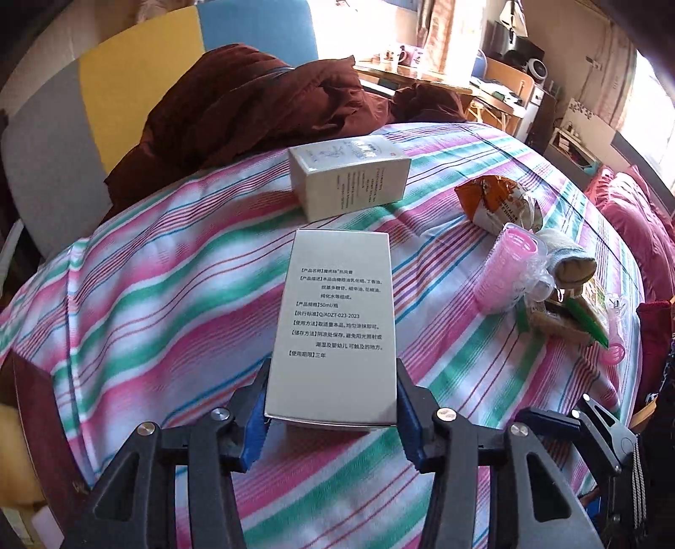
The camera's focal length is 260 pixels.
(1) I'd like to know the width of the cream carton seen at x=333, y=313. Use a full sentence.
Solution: A grasp on the cream carton seen at x=333, y=313 requires a jaw opening of about 49 millimeters.
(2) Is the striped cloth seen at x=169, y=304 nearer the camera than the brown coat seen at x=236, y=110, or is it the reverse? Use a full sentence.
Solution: For the striped cloth seen at x=169, y=304 versus the brown coat seen at x=236, y=110, closer to the camera is the striped cloth.
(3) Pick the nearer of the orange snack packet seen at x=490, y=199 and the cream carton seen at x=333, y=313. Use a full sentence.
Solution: Comparing the orange snack packet seen at x=490, y=199 with the cream carton seen at x=333, y=313, the nearer to the camera is the cream carton.
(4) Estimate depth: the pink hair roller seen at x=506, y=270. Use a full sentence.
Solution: The image puts the pink hair roller seen at x=506, y=270 at a depth of 143 millimeters.
